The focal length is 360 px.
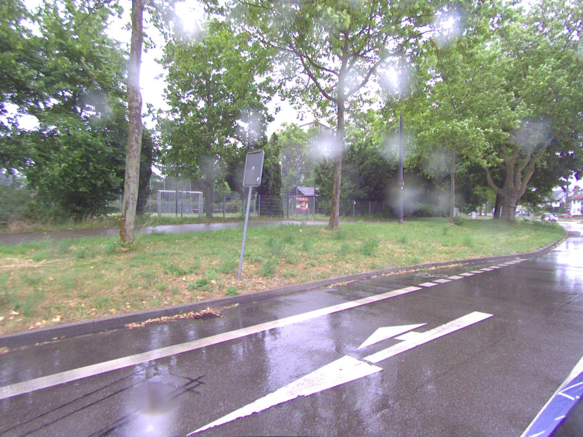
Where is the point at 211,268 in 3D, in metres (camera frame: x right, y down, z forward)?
(-1.60, 0.97, 7.20)

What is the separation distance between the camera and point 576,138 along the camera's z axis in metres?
30.9

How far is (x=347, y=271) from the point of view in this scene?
868 centimetres

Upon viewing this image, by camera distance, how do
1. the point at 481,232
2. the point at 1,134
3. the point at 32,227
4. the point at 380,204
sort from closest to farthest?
1. the point at 32,227
2. the point at 1,134
3. the point at 481,232
4. the point at 380,204

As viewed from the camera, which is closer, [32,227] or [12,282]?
[12,282]

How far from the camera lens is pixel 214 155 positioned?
1742cm

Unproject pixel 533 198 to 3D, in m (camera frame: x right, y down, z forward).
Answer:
(25.63, -2.05, 39.17)

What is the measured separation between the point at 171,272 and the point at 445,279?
19.8 ft

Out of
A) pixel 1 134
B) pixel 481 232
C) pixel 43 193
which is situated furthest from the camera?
pixel 481 232

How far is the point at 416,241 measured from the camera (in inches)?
541

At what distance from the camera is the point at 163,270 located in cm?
682

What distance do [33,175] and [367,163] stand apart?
22.5 metres

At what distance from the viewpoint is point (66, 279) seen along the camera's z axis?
558 centimetres

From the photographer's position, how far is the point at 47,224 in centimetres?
1292

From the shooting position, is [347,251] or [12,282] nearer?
[12,282]

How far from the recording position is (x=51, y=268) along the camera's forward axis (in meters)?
6.25

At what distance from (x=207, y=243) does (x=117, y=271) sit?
129 inches

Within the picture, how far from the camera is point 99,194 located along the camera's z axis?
14.9 metres

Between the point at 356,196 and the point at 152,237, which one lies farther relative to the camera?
the point at 356,196

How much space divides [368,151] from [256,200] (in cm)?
1098

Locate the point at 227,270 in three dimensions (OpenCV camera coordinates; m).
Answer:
(-1.31, 1.02, 7.31)

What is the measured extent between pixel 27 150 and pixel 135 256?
8893 millimetres

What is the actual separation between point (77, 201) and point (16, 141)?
3.14 m
